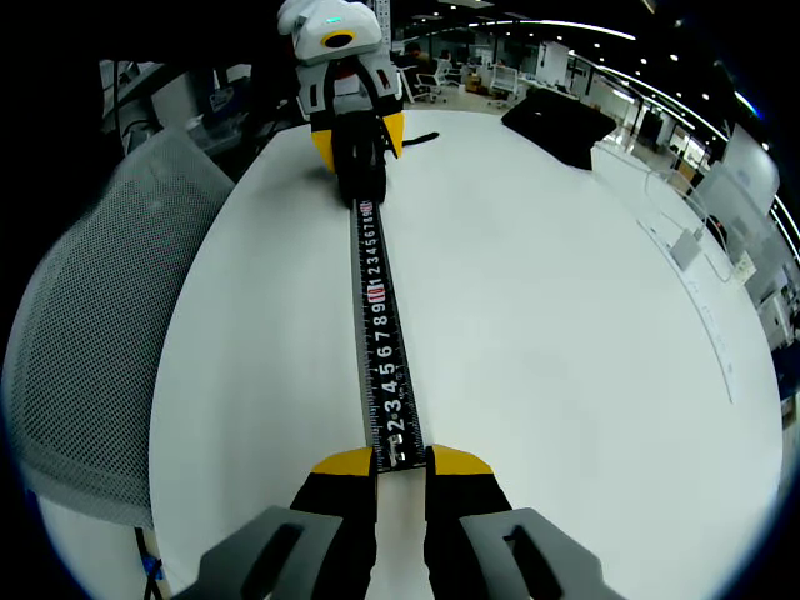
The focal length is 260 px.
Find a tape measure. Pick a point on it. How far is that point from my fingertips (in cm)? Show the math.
Where the fingertips would meet: at (412, 436), depth ≈ 12.5 cm
Tape measure: at (398, 444), depth ≈ 11.5 cm
Forward = object depth − fingertip depth = 11.5 − 12.5 = -1.0 cm
Right of the fingertips ≈ -0.7 cm
Down from the fingertips ≈ -0.1 cm
Straight-line distance = √(forward² + right² + down²) = √((-1.0)² + (-0.7)² + (-0.1)²) = 1.2 cm
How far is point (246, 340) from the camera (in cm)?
16.3
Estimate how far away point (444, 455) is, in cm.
9.4
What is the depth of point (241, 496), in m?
0.108
